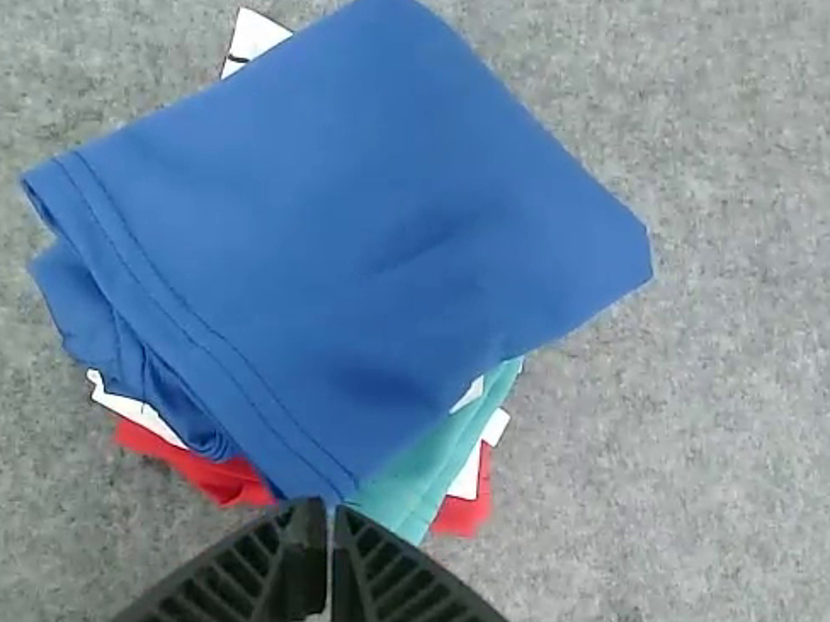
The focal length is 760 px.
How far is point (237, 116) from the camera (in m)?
0.26
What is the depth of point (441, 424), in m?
0.26
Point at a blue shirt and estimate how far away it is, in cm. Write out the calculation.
Location: (346, 277)
Edge pixels: (111, 390), (513, 98)
Size in pixels = sqrt((513 - 111)^2 + (390 - 98)^2) = 497 px
Physical size: about 17.1 cm
Depth = focal length * physical size / size in pixels = 760 * 17.1 / 497 = 26.1 cm
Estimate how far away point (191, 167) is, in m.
0.25
